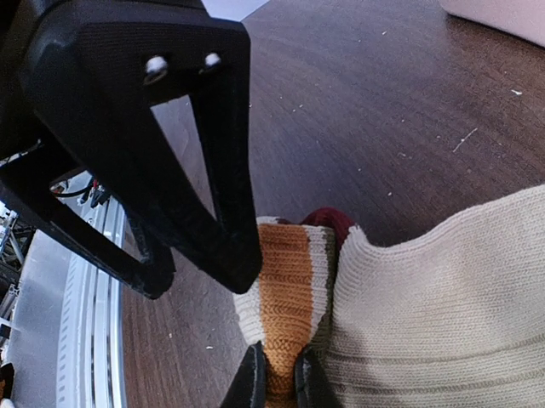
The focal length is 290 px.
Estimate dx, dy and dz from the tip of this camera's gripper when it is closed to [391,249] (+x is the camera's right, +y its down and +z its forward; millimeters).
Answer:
(38, -38, 2)

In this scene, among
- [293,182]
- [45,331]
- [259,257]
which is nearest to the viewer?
[259,257]

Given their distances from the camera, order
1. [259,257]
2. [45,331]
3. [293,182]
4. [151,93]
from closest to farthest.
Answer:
1. [151,93]
2. [259,257]
3. [293,182]
4. [45,331]

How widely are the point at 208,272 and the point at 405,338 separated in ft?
0.216

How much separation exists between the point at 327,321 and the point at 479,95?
0.130 metres

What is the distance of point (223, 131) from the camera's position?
79mm

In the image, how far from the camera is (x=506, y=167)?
0.092m

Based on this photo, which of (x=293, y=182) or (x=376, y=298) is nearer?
(x=376, y=298)

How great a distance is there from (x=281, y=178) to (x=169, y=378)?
0.430 ft

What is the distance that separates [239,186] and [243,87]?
0.095ft

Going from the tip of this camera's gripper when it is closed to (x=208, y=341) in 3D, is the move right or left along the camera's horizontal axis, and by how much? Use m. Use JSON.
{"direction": "left", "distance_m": 0.036}

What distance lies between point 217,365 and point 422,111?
16.2 cm

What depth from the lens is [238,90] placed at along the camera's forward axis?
0.077m

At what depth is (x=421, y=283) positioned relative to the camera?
0.085 metres

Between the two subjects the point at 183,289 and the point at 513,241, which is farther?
the point at 183,289

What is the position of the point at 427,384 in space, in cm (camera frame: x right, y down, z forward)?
(4.8, 5.8, 7.0)

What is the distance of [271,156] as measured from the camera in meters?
0.179

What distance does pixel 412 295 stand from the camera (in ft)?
0.279

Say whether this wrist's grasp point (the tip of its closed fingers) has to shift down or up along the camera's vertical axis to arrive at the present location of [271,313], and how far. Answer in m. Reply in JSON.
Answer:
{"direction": "up", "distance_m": 0.020}

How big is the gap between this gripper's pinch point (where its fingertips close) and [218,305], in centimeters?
5.7

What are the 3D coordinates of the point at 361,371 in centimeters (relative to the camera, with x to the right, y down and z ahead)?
(2.9, 5.8, 8.4)

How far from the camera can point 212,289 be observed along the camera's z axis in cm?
14.8

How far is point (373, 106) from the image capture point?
0.501ft

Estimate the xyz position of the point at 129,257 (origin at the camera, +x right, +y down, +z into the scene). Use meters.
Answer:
(-0.056, 0.021, 0.099)

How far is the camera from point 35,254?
50.5 centimetres

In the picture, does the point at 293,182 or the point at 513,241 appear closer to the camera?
the point at 513,241
